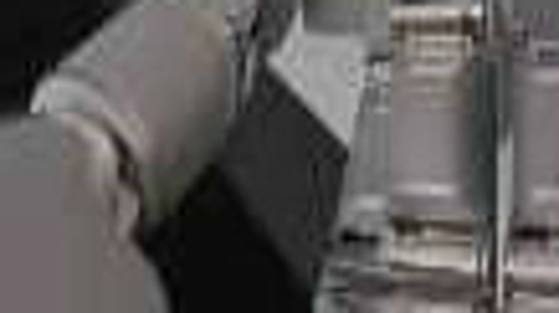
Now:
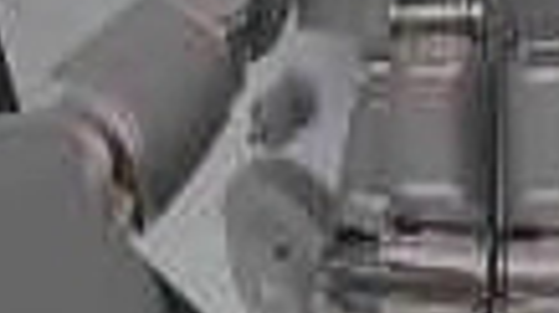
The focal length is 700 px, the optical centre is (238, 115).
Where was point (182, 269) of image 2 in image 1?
[313, 76]
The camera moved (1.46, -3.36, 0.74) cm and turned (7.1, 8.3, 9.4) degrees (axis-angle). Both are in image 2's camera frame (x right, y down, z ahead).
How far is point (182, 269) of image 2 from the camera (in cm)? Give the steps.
Match in image 1: (313, 76)
Lens distortion: too large to triangulate
Estimated depth ≈ 32.4 cm
